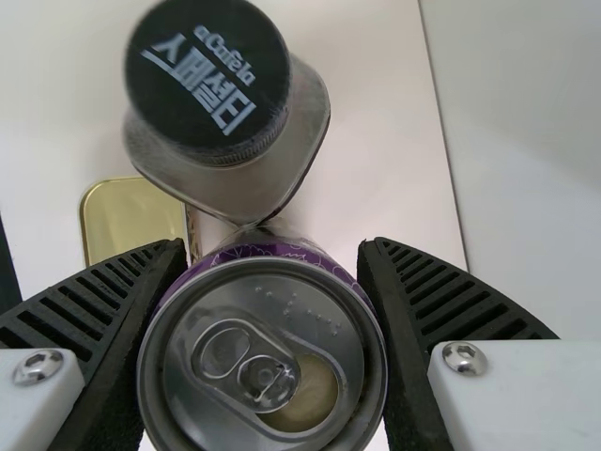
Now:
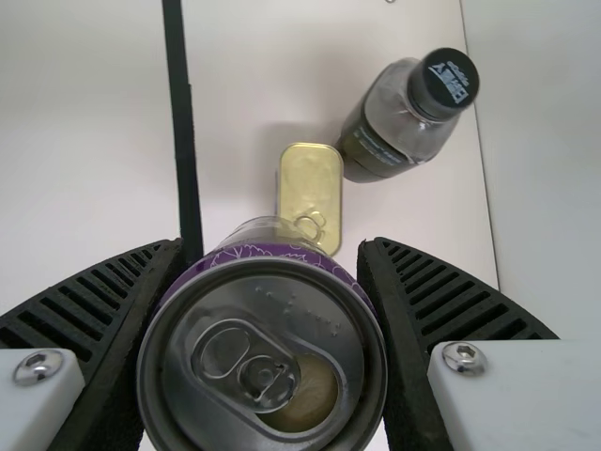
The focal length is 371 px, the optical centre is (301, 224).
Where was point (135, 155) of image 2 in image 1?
out of view
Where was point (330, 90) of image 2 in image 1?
hidden
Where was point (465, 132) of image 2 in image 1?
[416, 105]
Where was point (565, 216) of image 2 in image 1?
[569, 259]
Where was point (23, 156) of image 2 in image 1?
out of view
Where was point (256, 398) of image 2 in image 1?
moved
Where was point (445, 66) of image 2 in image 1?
[185, 42]
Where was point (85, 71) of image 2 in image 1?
out of view
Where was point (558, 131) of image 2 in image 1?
[552, 107]
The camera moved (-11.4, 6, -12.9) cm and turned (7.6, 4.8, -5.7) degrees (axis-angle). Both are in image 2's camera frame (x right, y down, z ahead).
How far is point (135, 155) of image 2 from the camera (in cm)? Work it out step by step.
Same point in image 1: out of view, so can't triangulate
Depth ≈ 33.8 cm
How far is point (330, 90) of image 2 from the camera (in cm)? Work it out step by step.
Same point in image 1: hidden, so can't triangulate
Depth ≈ 37.7 cm
